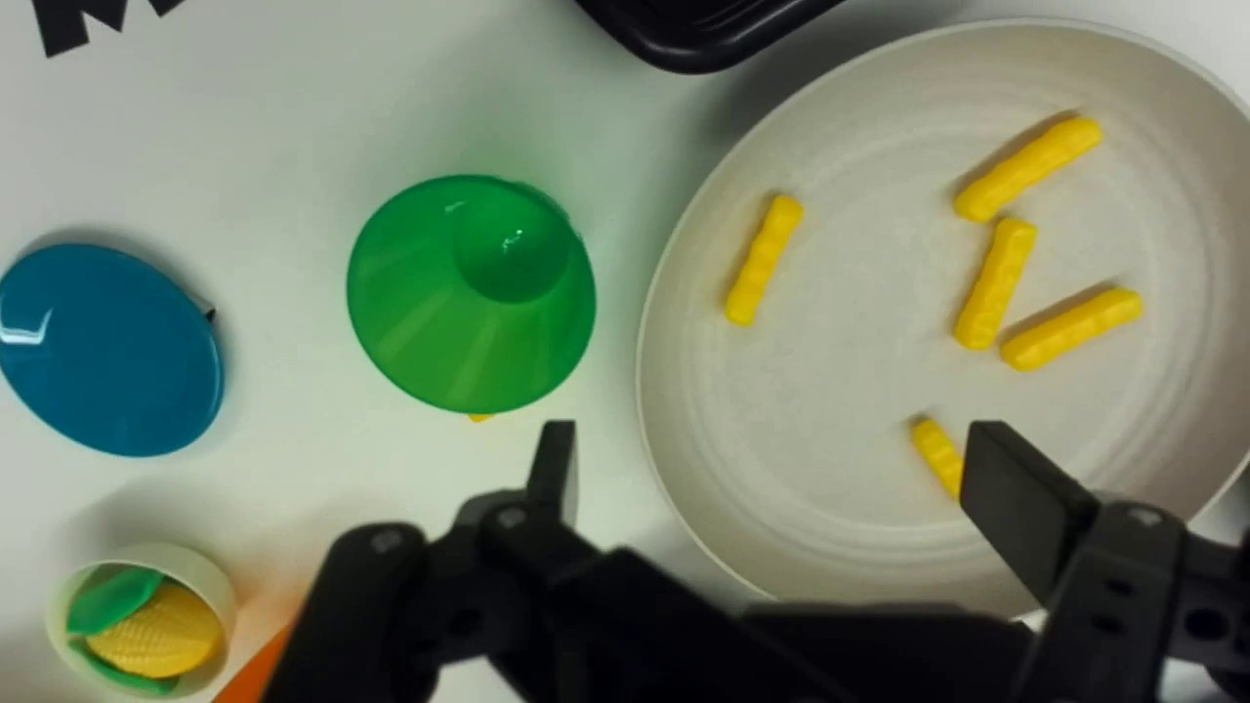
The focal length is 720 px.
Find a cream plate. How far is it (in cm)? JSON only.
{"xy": [849, 332], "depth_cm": 30.3}
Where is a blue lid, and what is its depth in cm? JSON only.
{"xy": [107, 352], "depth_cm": 30.6}
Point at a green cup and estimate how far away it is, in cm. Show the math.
Location: (469, 322)
Opposite edges: (349, 319), (591, 271)
Apparent size = sqrt((591 - 349)**2 + (319 - 271)**2) = 247 px
Real size ~ 9.4 cm
Depth = focal length * real size / apparent size = 720 * 9.4 / 247 = 27.4 cm
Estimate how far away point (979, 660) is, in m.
0.09
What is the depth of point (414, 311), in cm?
27.7
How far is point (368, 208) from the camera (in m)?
0.29
